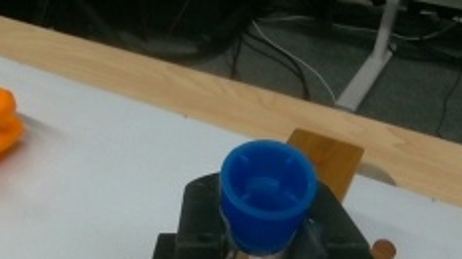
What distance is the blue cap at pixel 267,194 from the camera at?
8.9 cm
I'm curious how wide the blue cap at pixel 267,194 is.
1.8 cm
